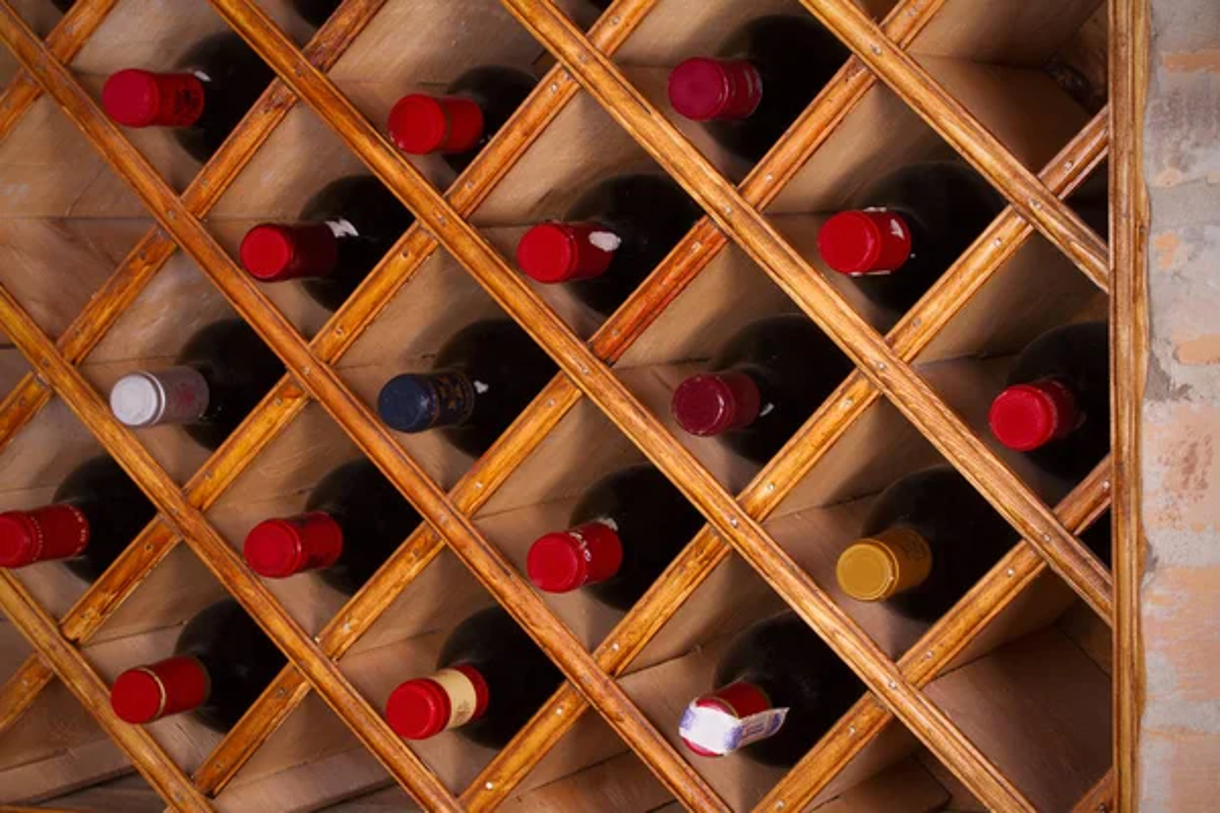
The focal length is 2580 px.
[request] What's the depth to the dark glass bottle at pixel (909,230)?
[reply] 38.3in
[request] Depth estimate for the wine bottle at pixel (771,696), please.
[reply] 40.7in
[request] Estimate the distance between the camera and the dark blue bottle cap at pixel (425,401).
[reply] 39.1in
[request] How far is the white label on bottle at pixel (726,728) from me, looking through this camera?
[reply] 37.5in
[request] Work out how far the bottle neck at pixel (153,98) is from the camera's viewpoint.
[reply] 40.5in
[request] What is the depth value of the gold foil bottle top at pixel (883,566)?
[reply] 36.3in
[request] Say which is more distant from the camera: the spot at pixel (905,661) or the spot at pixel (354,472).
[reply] the spot at pixel (354,472)
